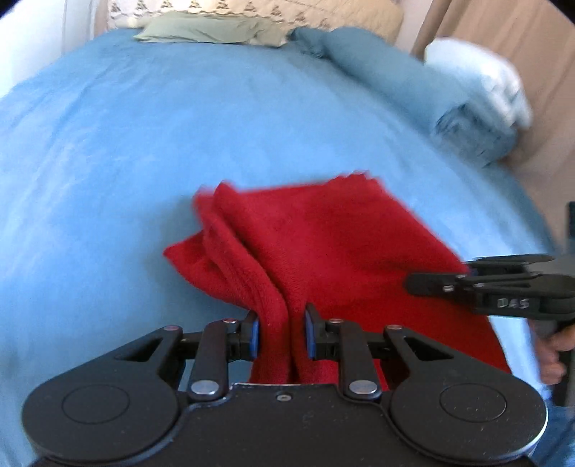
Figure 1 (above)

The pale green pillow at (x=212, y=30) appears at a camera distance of 32.6 inches.
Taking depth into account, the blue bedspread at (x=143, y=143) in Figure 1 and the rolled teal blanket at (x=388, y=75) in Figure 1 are 30.1 inches apart.
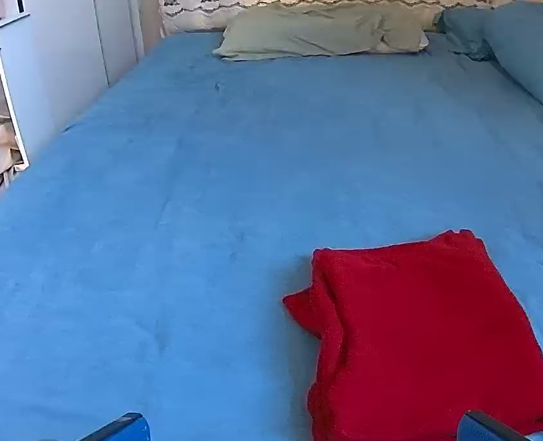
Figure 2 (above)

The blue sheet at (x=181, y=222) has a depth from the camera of 26.0 inches.
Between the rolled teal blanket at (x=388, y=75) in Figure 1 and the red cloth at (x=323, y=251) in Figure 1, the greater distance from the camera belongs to the rolled teal blanket.
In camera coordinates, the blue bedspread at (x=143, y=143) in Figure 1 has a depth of 10.9 inches.
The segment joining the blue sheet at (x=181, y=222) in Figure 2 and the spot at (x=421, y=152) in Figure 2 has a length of 17.2 inches.
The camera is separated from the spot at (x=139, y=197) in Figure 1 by 8.8 inches.
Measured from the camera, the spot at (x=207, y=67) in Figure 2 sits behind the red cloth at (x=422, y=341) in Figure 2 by 37.2 inches.
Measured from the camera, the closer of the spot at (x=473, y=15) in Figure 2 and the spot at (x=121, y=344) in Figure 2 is the spot at (x=121, y=344) in Figure 2.
